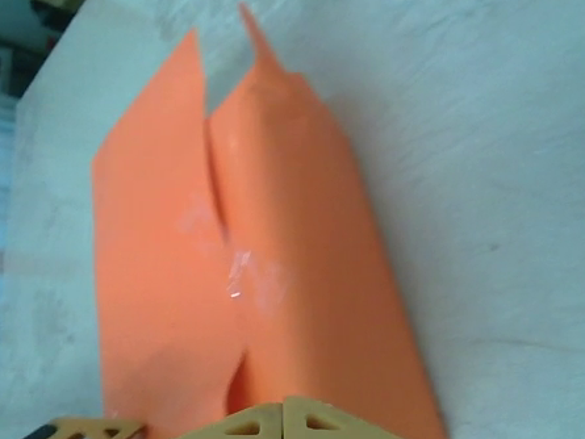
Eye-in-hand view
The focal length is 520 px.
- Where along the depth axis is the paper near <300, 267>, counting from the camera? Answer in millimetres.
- 181 mm.
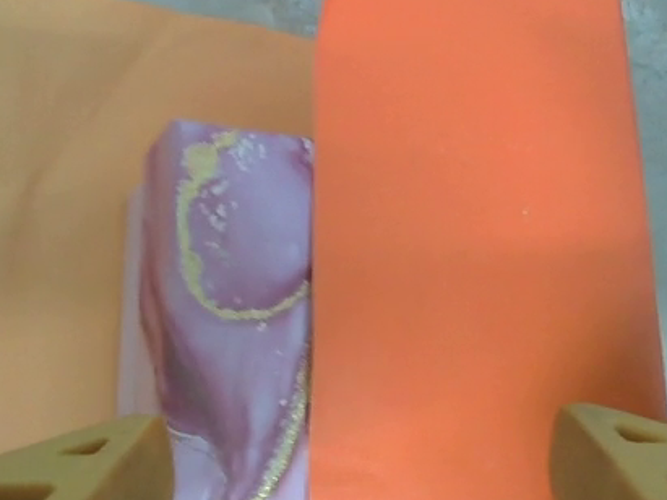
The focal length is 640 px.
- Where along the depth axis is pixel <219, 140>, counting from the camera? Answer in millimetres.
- 136 mm.
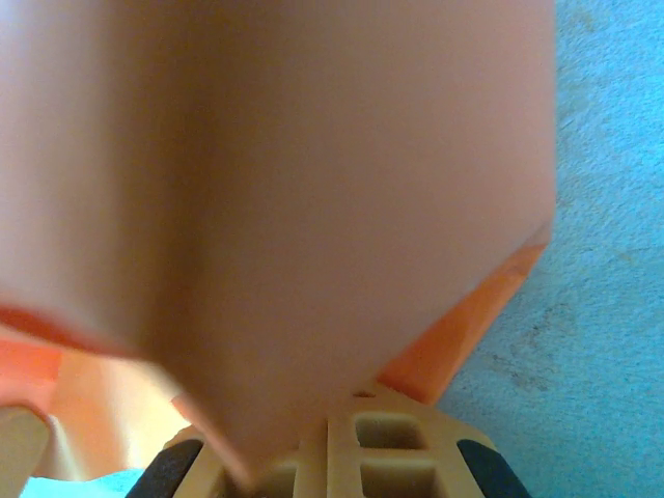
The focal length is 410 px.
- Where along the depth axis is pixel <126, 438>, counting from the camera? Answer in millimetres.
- 127 mm.
